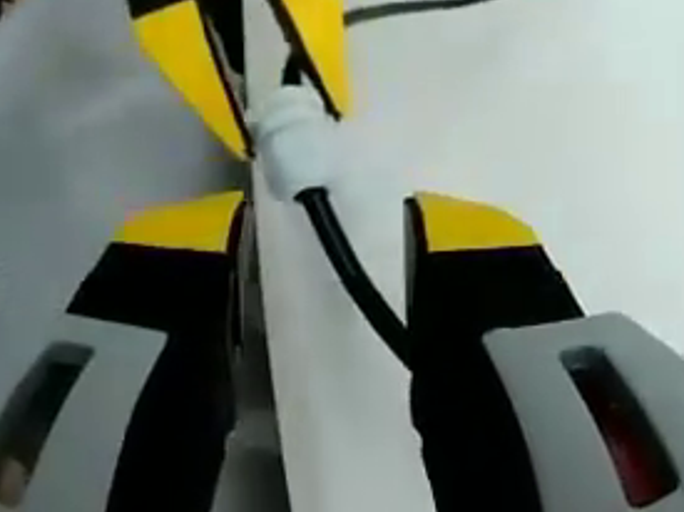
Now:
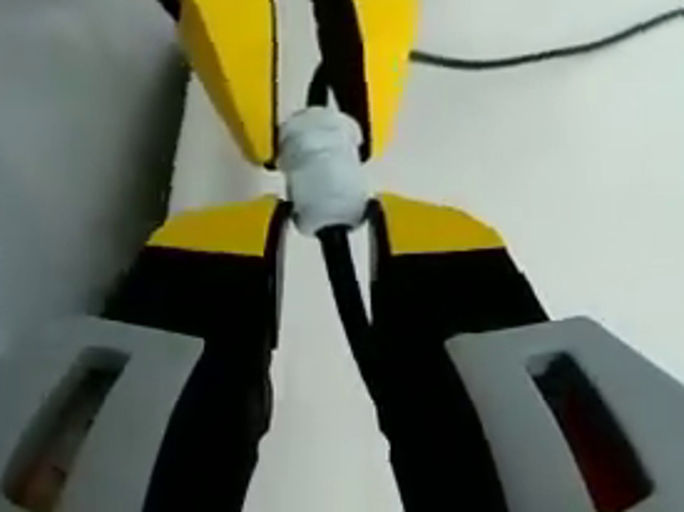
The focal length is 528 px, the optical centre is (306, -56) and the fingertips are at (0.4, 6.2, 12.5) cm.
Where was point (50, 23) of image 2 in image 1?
[120, 96]
